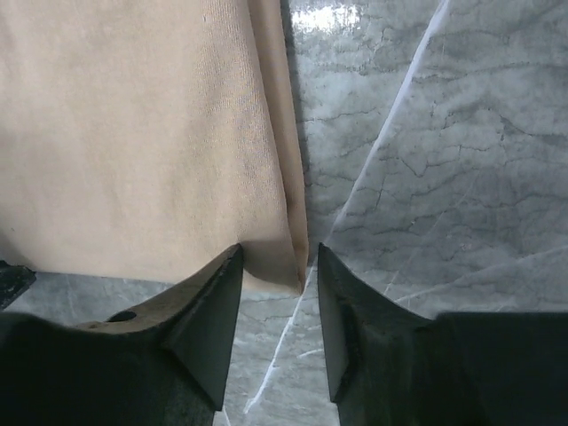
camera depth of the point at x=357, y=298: 0.09 m
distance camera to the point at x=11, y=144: 0.18 m
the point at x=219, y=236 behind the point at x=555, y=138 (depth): 0.04 m
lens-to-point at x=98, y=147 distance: 0.16 m
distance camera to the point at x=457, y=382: 0.03 m
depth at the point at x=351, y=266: 0.16 m
